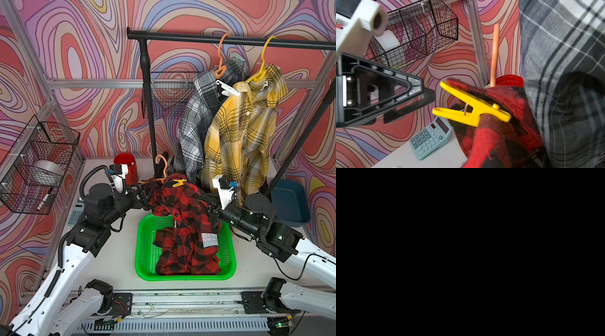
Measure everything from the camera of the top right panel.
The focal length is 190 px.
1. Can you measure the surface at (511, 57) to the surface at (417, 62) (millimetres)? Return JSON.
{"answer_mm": 377}
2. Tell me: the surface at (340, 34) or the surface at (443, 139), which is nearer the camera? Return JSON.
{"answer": "surface at (340, 34)"}
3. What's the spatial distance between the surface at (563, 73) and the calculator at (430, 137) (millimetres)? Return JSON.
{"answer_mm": 607}
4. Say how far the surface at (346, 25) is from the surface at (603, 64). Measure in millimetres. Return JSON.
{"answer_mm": 263}
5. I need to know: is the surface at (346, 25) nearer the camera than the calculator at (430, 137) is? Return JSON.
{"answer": true}
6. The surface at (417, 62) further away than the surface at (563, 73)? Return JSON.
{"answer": true}
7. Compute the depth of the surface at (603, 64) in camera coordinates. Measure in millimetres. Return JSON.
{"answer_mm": 104}
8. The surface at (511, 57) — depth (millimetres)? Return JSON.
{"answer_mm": 817}
